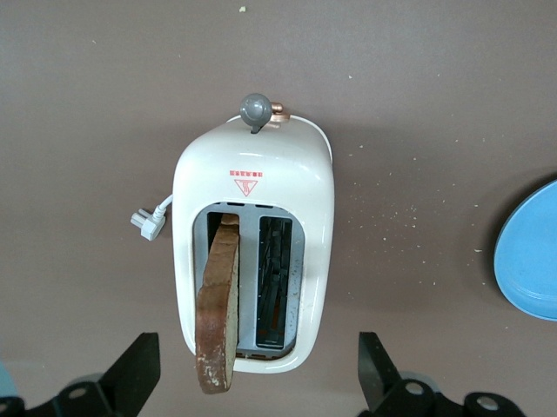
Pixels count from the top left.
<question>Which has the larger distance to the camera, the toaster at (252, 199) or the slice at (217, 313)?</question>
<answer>The toaster</answer>
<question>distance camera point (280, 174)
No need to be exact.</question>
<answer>0.24 m</answer>
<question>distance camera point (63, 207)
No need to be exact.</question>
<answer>0.45 m</answer>
